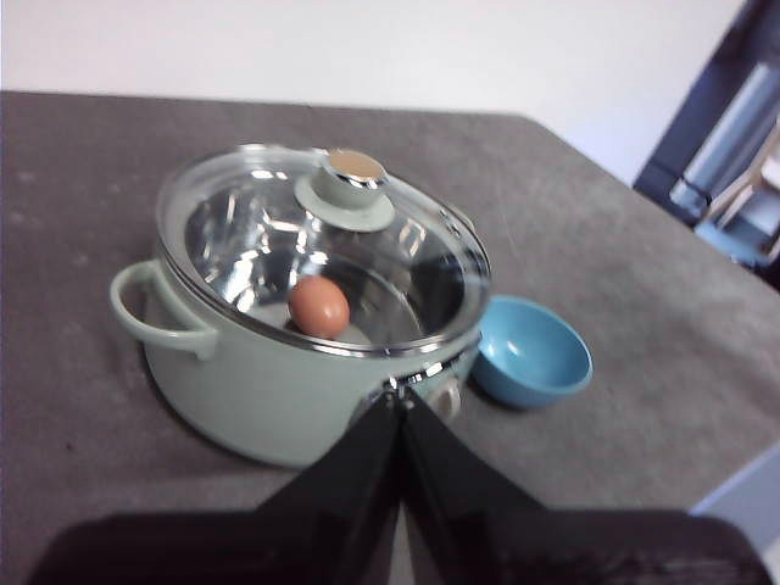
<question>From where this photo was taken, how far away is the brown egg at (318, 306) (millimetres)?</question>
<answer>413 millimetres from the camera.</answer>
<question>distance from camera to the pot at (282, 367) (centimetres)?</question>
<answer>It's 31.4 centimetres away.</answer>
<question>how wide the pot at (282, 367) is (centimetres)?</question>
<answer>roughly 21.5 centimetres</answer>
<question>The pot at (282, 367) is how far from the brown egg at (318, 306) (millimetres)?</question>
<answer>About 104 millimetres apart.</answer>
